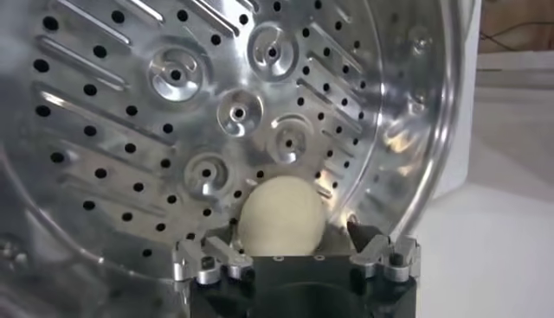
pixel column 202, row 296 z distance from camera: 13.7cm
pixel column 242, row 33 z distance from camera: 19.9cm
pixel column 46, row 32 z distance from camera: 15.1cm
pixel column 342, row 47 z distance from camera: 24.0cm
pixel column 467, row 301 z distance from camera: 39.5cm
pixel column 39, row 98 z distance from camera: 15.7cm
